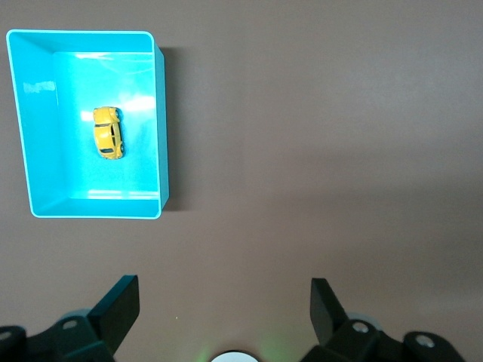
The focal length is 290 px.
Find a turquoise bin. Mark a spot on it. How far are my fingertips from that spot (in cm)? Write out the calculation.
Where the fingertips would meet: at (225, 294), depth ~ 16.4 cm
Turquoise bin: at (69, 73), depth ~ 57.8 cm
Forward = object depth - fingertip depth = 57.8 - 16.4 = 41.4 cm
Right of the fingertips ~ -33.7 cm
Down from the fingertips ~ -28.3 cm
Total distance = sqrt(forward**2 + right**2 + down**2) = sqrt(41.4**2 + (-33.7)**2 + (-28.3)**2) = 60.4 cm
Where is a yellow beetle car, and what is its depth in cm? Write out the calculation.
Position in the image: (108, 137)
Opposite edges: (104, 106), (111, 159)
Size in the image = sqrt((111 - 104)**2 + (159 - 106)**2) = 53 px
Actual size ~ 10.3 cm
Depth = focal length * actual size / size in the image = 290 * 10.3 / 53 = 56.4 cm
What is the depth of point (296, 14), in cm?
55.9
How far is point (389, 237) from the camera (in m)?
0.651
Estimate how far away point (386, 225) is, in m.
0.645
